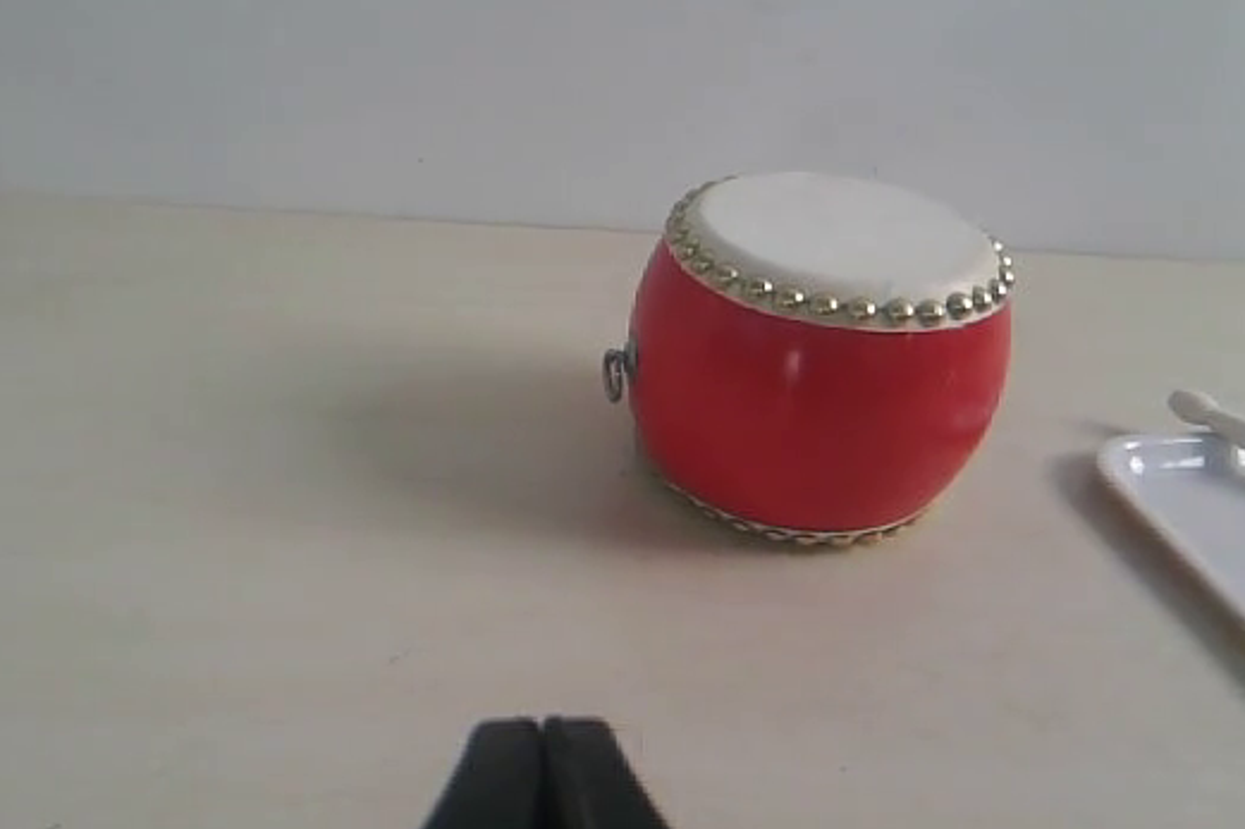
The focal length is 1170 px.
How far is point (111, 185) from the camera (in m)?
0.648
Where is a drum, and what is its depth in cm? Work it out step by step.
Location: (818, 354)
Endpoints: (641, 280), (988, 430)
Apparent span = sqrt((988 - 641)^2 + (430 - 280)^2) = 378 px
Real span: about 13.5 cm
Depth = focal length * real span / apparent span = 1170 * 13.5 / 378 = 41.8 cm
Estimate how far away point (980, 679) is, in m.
0.388
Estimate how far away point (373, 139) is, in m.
0.638
